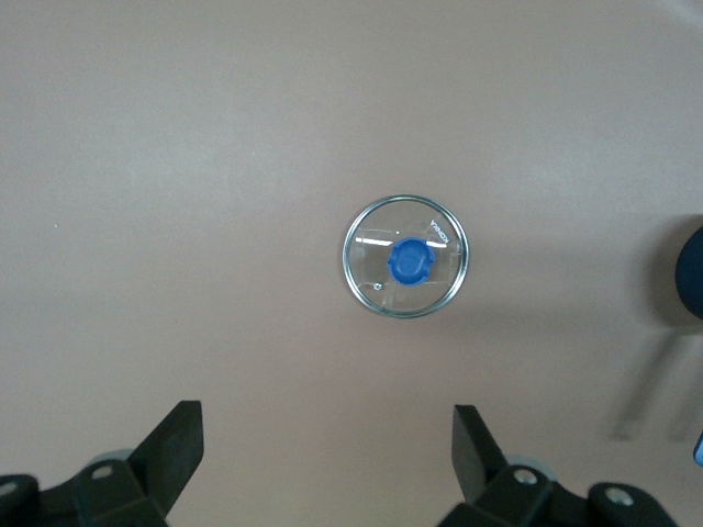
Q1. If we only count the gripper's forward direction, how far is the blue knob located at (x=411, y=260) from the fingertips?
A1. Roughly 38.2 centimeters ahead of the tips.

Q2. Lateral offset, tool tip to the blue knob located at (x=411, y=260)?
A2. That's 8.1 centimeters right.

